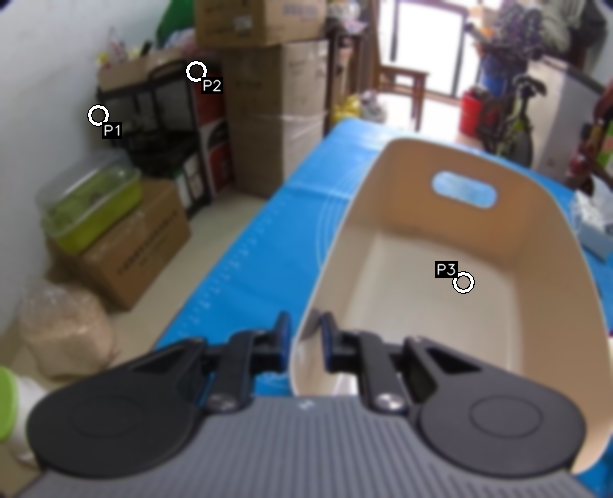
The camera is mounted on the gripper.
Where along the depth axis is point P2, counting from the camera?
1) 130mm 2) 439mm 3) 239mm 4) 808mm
4
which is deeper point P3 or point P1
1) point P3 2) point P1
2
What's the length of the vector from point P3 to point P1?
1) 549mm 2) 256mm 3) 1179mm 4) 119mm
3
